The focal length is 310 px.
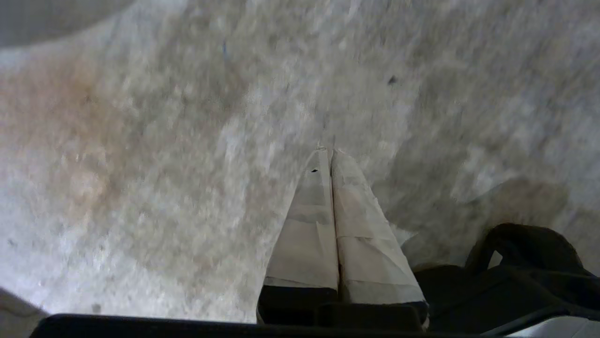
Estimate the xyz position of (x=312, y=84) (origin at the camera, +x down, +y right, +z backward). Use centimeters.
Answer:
(-13.4, 2.0, -45.3)

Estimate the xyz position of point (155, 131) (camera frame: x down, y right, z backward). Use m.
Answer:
(-0.068, -0.229, -0.482)

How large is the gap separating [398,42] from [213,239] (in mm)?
428

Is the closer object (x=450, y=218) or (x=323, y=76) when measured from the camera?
(x=323, y=76)

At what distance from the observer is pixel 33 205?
53.2 centimetres

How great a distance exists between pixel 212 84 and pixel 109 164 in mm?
221

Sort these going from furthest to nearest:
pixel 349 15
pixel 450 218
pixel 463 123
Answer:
pixel 450 218
pixel 463 123
pixel 349 15

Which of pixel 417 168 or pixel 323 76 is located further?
pixel 417 168

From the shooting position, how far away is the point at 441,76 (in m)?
0.44

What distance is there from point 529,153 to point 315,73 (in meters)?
0.35

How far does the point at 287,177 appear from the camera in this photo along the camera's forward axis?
49.3 centimetres

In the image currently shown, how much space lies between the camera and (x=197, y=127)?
1.565 feet

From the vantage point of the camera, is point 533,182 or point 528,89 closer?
point 528,89

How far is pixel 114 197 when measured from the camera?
1.698 feet

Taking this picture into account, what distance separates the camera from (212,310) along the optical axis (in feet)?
1.86

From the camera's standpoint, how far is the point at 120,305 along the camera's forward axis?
1.887ft

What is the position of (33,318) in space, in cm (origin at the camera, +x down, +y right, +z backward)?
(28.0, -51.9, -59.7)

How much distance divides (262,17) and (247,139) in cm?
17.8

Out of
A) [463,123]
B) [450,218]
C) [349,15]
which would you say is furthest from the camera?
[450,218]

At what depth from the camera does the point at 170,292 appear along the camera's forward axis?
1.841 feet

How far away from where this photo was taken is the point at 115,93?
0.47m

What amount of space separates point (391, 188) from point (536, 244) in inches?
7.93

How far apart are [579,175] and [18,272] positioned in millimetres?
988
